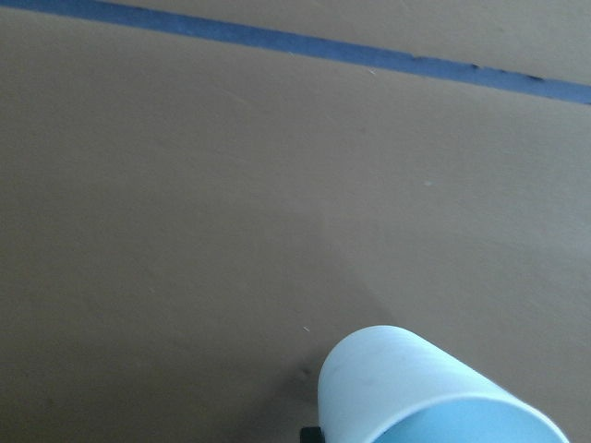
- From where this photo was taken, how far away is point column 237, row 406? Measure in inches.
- 8.3 in.
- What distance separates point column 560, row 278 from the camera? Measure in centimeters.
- 22.1 cm.
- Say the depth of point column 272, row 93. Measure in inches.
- 8.3 in.
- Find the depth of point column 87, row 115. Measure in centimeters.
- 20.4 cm.
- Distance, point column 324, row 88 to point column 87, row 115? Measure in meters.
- 0.115 m.
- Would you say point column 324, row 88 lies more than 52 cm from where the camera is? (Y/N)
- N.
